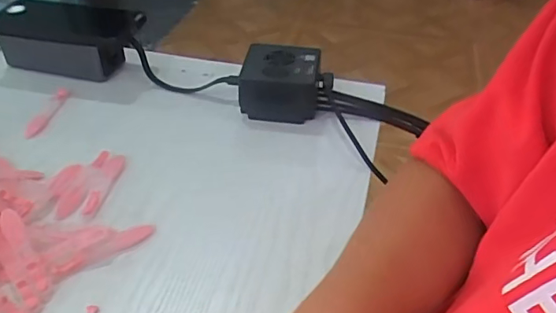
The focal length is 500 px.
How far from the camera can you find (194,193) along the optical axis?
0.437 meters

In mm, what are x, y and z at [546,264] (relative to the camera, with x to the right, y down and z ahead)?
(120, 48, 220)

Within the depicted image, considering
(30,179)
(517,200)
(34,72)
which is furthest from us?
(34,72)

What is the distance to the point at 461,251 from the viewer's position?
317 millimetres

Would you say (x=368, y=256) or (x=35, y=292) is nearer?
(x=368, y=256)

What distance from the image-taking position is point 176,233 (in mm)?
396

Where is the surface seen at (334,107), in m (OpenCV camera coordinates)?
(0.060, -0.052, 0.528)

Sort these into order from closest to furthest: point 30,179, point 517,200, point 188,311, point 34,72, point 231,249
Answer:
1. point 517,200
2. point 188,311
3. point 231,249
4. point 30,179
5. point 34,72

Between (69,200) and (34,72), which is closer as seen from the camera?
(69,200)

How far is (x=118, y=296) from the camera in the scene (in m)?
0.353

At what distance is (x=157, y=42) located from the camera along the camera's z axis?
2.511m

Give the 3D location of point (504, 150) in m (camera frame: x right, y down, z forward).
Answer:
(0.131, -0.003, 0.286)

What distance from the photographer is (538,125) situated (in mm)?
264

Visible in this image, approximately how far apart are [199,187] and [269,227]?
80 mm

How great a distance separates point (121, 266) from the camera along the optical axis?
1.222 ft

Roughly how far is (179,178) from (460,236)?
0.246 meters

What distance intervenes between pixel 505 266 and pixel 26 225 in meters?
0.335

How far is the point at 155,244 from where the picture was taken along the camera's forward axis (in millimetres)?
386

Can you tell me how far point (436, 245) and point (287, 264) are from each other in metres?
0.114

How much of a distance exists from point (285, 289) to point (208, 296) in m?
0.055

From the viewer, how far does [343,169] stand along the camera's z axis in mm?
458

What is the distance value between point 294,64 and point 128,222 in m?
0.225
